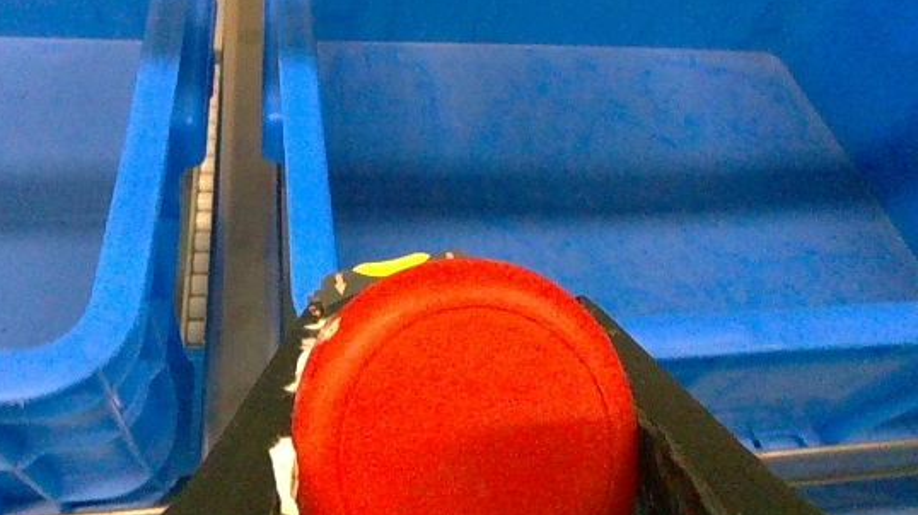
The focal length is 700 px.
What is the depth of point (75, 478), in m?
0.258
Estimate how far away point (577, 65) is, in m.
0.526
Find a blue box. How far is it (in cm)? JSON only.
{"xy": [21, 9], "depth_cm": 44.4}
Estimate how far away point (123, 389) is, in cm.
21.1
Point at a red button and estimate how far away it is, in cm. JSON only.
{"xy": [464, 422], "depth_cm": 6.8}
